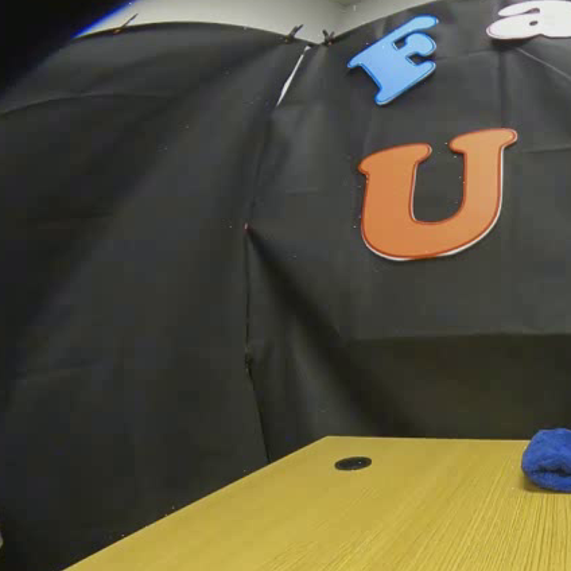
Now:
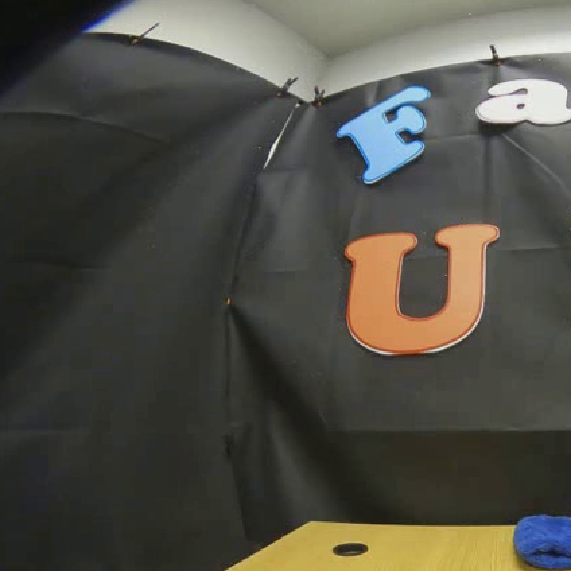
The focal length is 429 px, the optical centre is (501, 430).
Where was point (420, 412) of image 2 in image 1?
[437, 320]
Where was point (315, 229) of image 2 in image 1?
[330, 152]
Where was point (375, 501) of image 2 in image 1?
[392, 409]
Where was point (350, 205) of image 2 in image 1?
[364, 125]
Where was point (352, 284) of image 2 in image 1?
[366, 196]
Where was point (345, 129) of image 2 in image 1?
[355, 61]
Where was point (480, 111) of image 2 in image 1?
[491, 30]
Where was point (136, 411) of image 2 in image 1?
[154, 339]
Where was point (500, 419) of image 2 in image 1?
[520, 324]
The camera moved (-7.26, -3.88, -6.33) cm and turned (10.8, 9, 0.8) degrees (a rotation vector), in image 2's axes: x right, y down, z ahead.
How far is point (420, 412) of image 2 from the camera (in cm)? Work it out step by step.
Match in image 1: (437, 320)
Lens distortion: too large to triangulate
Estimated depth: about 73.9 cm
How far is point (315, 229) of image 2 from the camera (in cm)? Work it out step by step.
Match in image 1: (330, 152)
Lens distortion: too large to triangulate
Estimated depth: about 77.8 cm
